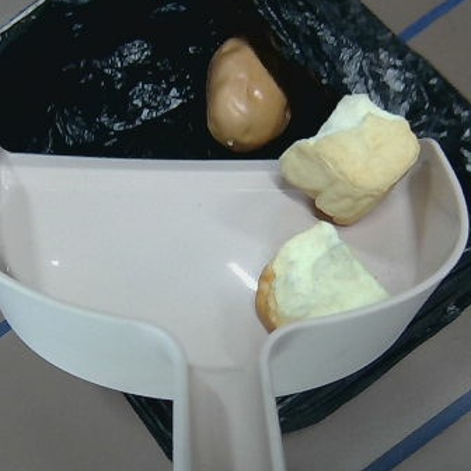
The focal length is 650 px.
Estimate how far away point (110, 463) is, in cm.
47.1
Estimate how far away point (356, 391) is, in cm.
43.0
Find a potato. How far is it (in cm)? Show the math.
Pixel: (250, 112)
Edge pixels: (210, 60), (267, 141)
Span in pixels = √((267 - 210)² + (141 - 60)²) = 99 px
True span ≈ 7.2 cm
Distance from the camera = focal length · true span / span in pixels = 650 · 7.2 / 99 = 47.3 cm
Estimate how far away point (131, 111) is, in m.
0.49
